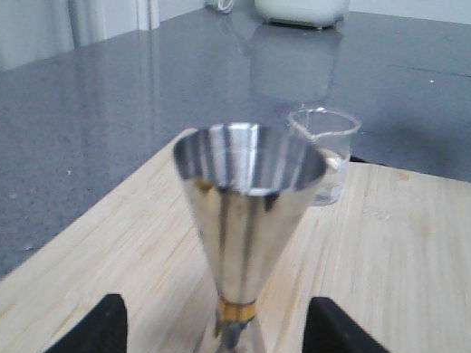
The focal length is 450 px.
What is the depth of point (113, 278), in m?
0.251
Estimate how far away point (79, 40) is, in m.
0.760
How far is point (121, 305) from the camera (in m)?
0.105
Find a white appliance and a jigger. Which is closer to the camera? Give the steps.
White appliance: pixel (330, 14), depth ≈ 97.1 cm
Jigger: pixel (249, 176), depth ≈ 15.2 cm
Comparison: 15.2 < 97.1
Closer: jigger
